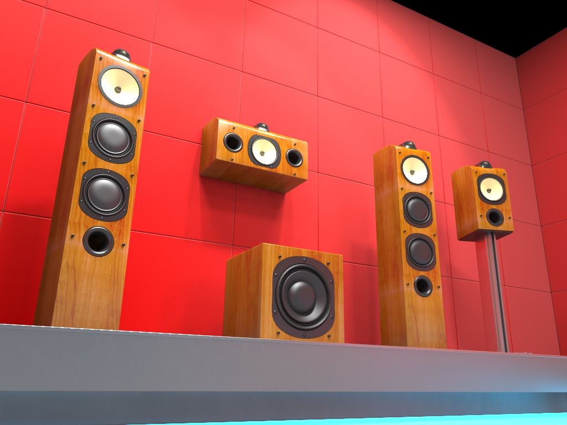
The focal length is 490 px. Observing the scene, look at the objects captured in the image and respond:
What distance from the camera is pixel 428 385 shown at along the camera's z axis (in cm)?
178

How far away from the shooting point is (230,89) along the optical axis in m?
2.67

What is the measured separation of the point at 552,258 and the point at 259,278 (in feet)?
8.98

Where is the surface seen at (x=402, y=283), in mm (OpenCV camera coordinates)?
(542, 323, 2230)

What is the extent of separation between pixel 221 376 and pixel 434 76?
2.91 m

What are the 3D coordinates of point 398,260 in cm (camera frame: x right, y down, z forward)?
(54, 22, 229)

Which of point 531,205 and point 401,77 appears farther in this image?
point 531,205

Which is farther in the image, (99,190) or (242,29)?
(242,29)

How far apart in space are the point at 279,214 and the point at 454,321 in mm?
1321

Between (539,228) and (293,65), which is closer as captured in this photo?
(293,65)

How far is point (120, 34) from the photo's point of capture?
2.44 m

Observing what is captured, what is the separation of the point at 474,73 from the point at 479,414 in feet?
8.75

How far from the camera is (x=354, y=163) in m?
2.96

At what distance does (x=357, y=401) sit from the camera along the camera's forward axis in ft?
6.07

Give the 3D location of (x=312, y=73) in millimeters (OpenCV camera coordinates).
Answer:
(174, -845, 2993)

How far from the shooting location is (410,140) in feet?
10.7

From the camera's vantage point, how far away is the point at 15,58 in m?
2.16

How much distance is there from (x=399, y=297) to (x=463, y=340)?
1.04m

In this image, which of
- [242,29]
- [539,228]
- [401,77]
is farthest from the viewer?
[539,228]

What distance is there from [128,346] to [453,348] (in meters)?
2.22

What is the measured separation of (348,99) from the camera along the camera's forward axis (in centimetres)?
308

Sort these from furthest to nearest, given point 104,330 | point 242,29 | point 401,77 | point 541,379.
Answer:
point 401,77 → point 242,29 → point 541,379 → point 104,330

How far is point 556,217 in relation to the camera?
143 inches
